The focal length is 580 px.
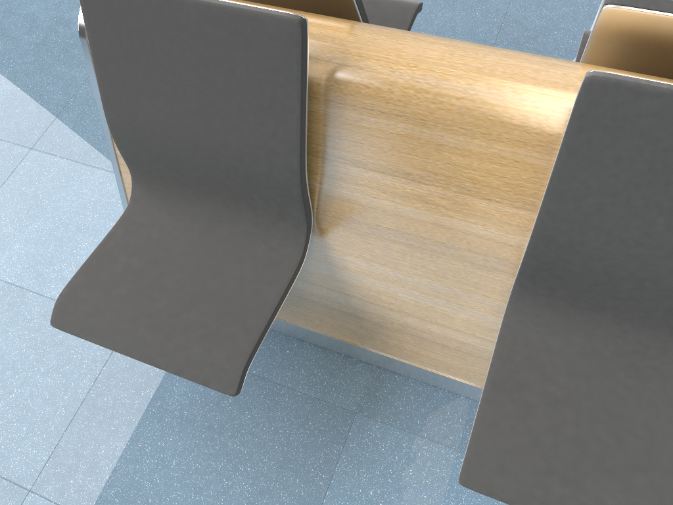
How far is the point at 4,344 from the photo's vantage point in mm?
1765

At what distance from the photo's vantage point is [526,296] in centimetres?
122

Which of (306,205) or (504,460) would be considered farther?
(306,205)

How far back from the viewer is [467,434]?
1503 mm

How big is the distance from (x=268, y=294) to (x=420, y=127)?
502mm

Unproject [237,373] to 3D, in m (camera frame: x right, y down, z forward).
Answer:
(-0.21, 0.25, 1.22)

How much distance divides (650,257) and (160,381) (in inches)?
50.4

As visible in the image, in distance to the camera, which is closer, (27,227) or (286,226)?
(286,226)

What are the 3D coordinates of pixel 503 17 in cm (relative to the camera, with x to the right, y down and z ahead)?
(65, -91, 227)

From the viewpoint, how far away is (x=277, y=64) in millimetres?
1079

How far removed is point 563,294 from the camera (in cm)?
118

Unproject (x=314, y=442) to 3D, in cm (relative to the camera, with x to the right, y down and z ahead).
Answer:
(-6, 50, 153)

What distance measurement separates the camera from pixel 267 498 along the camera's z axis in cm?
147

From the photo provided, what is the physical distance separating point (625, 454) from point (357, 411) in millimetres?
684

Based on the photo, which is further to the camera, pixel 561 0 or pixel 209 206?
pixel 561 0

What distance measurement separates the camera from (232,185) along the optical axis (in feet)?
4.37

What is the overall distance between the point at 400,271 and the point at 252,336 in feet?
1.23

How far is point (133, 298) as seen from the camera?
1.33 m

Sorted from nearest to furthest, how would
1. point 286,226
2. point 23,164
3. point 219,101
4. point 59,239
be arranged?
point 219,101 → point 286,226 → point 59,239 → point 23,164

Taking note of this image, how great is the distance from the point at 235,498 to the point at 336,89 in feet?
3.40

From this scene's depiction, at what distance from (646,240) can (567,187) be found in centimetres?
16

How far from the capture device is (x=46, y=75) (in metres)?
2.36

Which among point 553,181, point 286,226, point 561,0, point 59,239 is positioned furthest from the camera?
point 561,0
